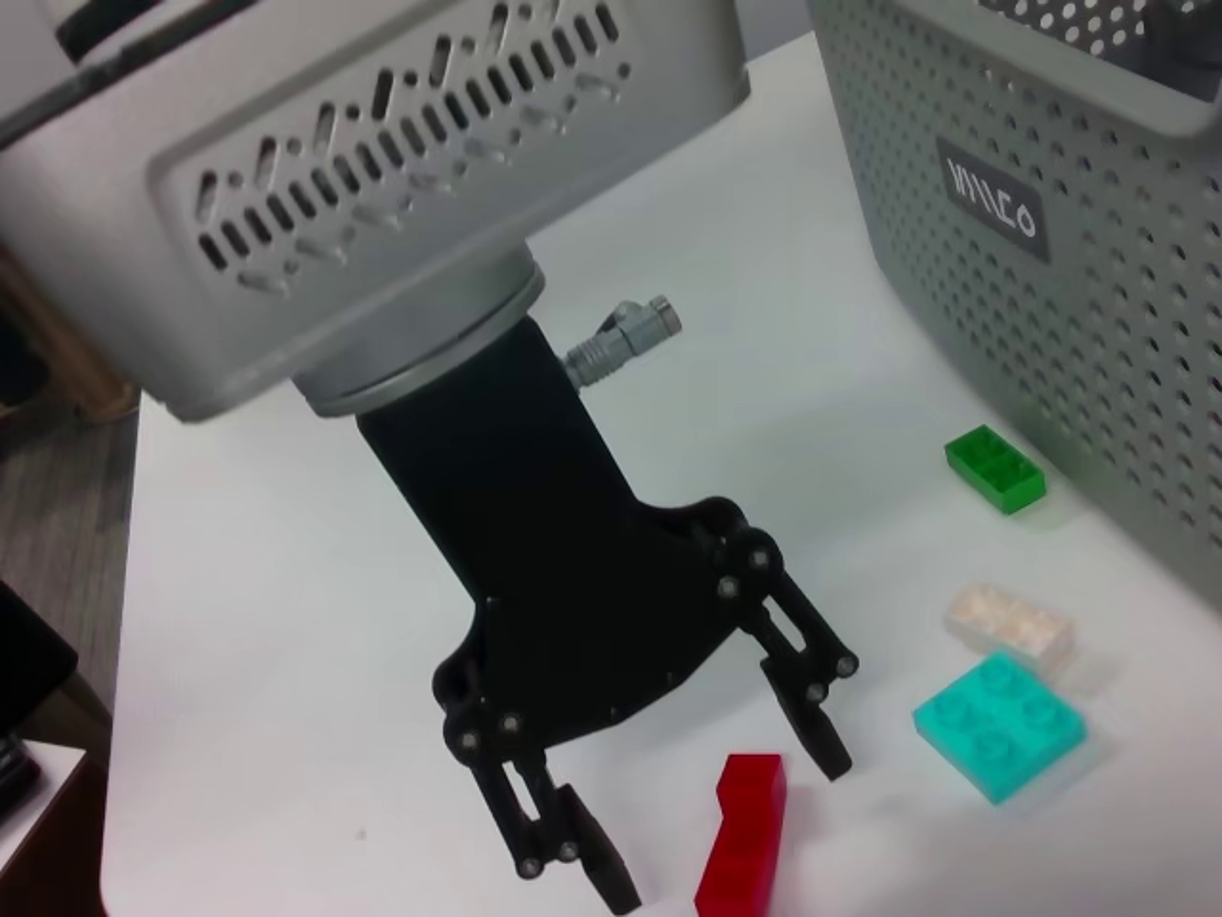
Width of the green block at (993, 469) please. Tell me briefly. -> Just about 1.8 cm.
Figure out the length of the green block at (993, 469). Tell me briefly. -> About 3.2 cm.
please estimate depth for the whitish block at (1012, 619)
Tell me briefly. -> Roughly 32.9 cm from the viewpoint.
